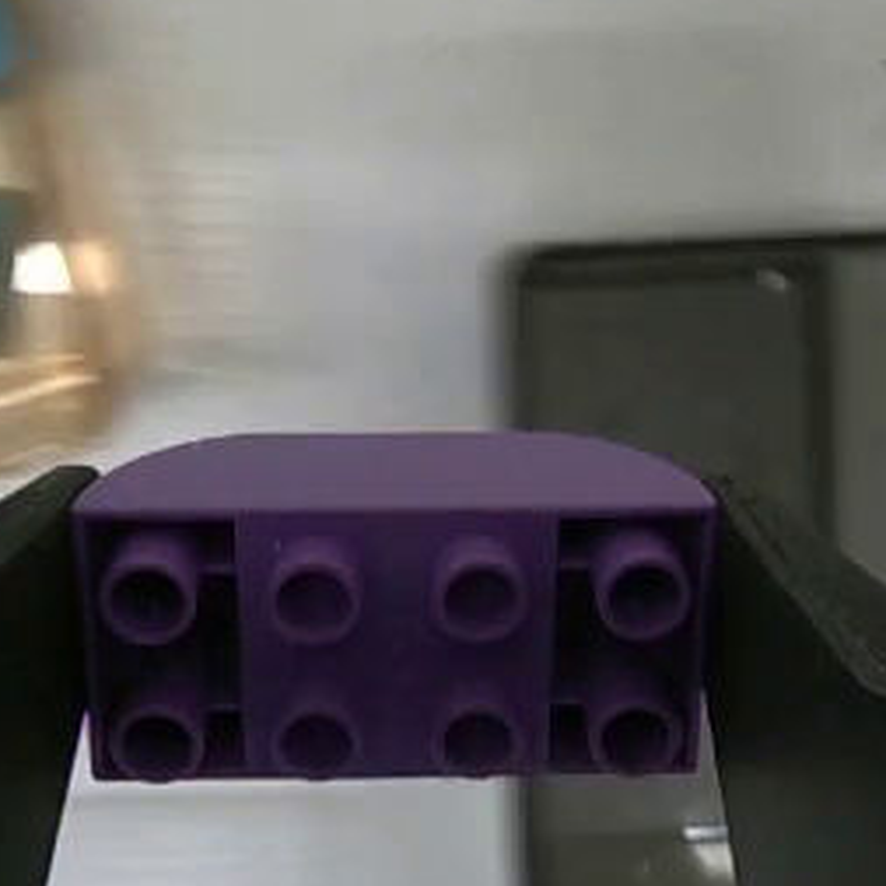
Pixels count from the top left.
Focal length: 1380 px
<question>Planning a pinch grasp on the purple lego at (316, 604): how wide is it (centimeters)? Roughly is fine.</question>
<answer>~3 centimetres</answer>
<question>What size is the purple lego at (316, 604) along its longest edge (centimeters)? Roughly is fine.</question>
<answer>~6 centimetres</answer>
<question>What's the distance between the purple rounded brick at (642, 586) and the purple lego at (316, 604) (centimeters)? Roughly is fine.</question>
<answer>~3 centimetres</answer>
